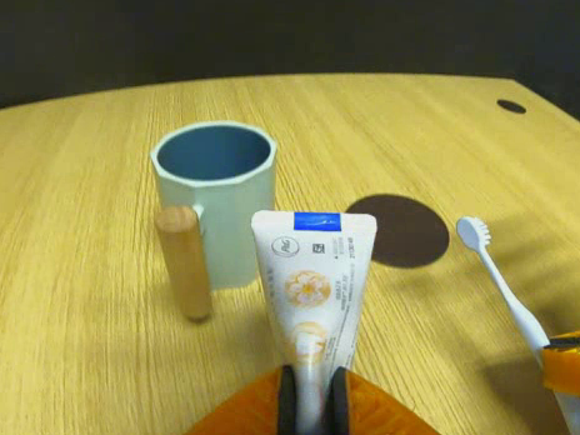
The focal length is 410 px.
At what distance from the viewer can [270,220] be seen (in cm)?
15.6

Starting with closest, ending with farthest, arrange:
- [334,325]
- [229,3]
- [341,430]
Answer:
[341,430] < [334,325] < [229,3]

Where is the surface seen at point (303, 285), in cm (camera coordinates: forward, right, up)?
(15.0, 0.5, -3.0)

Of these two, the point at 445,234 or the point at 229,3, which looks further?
the point at 229,3

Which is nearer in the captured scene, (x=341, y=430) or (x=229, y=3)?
(x=341, y=430)

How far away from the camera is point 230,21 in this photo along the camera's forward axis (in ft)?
1.850

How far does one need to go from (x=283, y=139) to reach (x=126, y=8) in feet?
1.154

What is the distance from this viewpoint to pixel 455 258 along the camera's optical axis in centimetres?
33.2

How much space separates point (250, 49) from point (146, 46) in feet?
0.568

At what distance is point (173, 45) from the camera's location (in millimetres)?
570

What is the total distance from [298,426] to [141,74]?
0.642m

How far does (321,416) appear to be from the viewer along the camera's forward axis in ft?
0.388

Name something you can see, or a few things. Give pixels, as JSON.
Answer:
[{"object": "dark round coaster", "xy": [405, 231]}, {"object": "wooden handle", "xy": [184, 259]}, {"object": "tabletop", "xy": [15, 353]}, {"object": "cup", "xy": [215, 196]}]

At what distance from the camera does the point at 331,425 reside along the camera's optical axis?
0.352 feet

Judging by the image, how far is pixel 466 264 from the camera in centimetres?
32.6

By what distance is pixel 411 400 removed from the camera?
0.230 m

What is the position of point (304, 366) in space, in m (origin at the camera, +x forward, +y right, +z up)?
(0.135, 0.005, -0.061)
